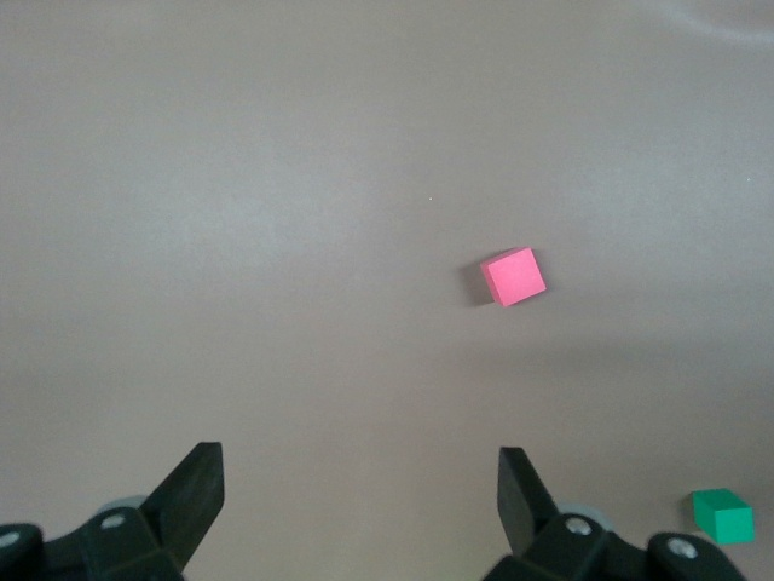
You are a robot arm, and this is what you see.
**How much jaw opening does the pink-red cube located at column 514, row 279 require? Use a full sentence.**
The physical width of the pink-red cube located at column 514, row 279 comes out to 0.067 metres.

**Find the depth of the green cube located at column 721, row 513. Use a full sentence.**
Relative to the camera, the green cube located at column 721, row 513 sits at a depth of 0.638 metres.

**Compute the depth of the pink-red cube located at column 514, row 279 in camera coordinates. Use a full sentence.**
The distance from the camera to the pink-red cube located at column 514, row 279 is 0.602 metres.

